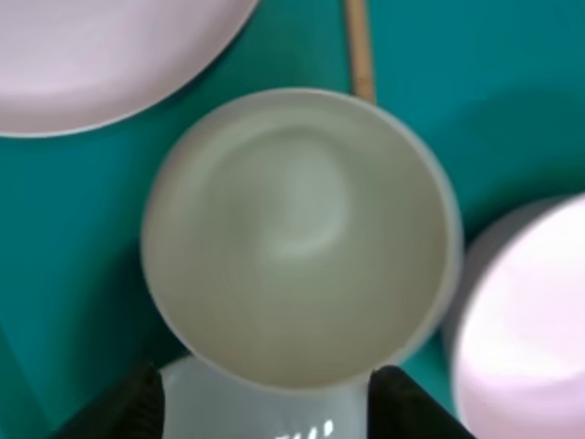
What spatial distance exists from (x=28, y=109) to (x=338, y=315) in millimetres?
141

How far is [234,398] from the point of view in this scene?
235 millimetres

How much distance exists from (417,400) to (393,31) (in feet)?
0.548

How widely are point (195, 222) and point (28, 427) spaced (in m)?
0.152

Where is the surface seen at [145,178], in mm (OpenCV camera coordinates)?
(-58, -16, 218)

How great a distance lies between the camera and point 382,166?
13.9 centimetres

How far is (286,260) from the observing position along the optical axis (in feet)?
0.483

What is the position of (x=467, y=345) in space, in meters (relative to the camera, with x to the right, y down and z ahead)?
(0.067, 0.048, 0.221)

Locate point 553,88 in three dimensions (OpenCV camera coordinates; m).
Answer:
(0.102, -0.052, 0.221)

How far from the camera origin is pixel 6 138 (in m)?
0.212

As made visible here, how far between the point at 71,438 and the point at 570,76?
221 millimetres

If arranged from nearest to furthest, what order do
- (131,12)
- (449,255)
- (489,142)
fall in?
(449,255), (131,12), (489,142)

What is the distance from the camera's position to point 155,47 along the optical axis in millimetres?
205

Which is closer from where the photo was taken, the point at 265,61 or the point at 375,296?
the point at 375,296

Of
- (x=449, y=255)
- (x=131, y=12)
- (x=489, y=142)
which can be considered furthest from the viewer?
(x=489, y=142)

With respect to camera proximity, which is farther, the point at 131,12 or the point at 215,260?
the point at 131,12

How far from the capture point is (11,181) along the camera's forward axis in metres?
0.216

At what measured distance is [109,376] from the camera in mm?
233

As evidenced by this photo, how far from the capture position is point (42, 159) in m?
0.215

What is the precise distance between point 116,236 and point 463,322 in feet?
0.440

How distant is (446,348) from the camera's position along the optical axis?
21.7 centimetres

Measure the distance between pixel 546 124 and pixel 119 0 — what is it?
172 millimetres

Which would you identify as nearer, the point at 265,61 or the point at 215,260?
the point at 215,260
